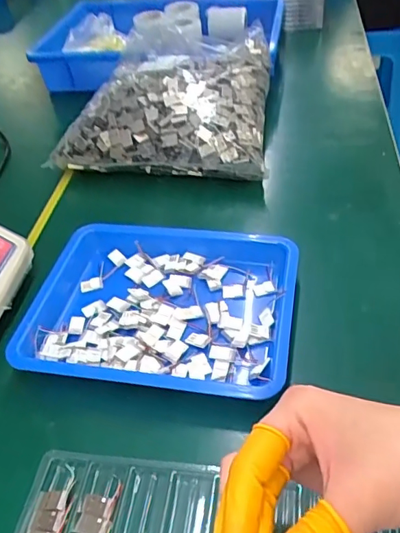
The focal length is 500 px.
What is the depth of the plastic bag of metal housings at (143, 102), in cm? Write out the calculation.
Edges: (44, 164), (264, 164)
Physical span: about 27.0 cm
Apparent span = 264 - 44 = 220 px
Distance from the camera = focal length * physical span / apparent span = 500 * 27.0 / 220 = 61.4 cm
